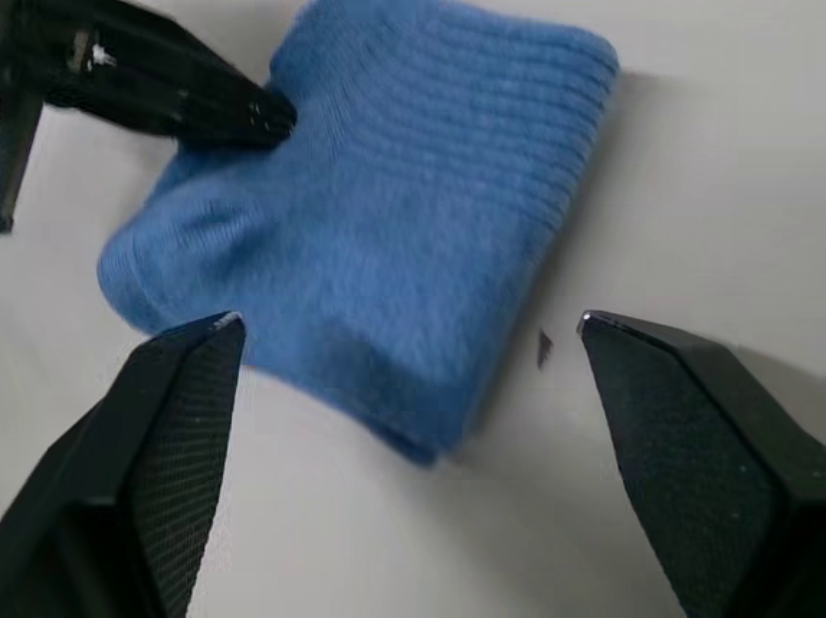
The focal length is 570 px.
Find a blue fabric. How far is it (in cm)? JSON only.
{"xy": [377, 245], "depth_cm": 12.3}
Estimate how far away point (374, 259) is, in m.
0.122
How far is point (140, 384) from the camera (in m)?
0.069
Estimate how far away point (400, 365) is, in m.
0.111
